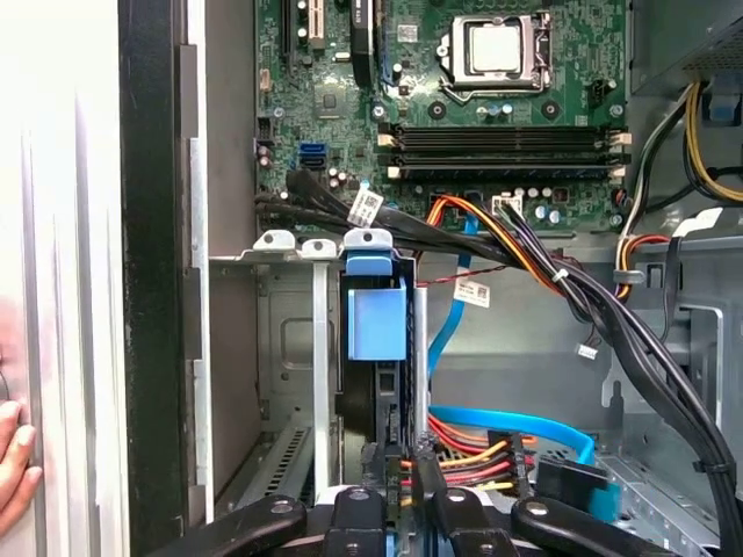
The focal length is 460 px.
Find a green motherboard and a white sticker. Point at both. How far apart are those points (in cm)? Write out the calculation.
Green motherboard: pixel (310, 98), depth ~ 30.3 cm
White sticker: pixel (473, 293), depth ~ 26.9 cm
Offset in the image plane ~ 16.2 cm
Depth offset = 30.3 - 26.9 = 3.4 cm
Distance = sqrt(offset in the image plane**2 + depth offset**2) = sqrt(16.2**2 + 3.4**2) = 16.6 cm
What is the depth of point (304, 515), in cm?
10.1
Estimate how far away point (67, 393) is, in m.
0.333
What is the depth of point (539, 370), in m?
0.326
